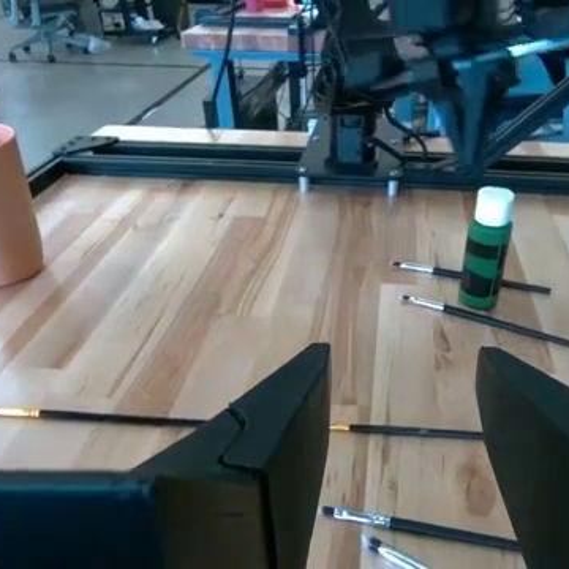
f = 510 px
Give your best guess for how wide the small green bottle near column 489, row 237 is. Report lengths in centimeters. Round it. 3 cm.
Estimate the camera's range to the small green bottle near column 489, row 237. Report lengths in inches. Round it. 15 in.
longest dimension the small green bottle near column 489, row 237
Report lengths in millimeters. 99 mm.
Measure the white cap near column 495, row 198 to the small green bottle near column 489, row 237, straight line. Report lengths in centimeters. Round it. 3 cm.
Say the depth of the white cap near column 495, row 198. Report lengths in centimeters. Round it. 38 cm.
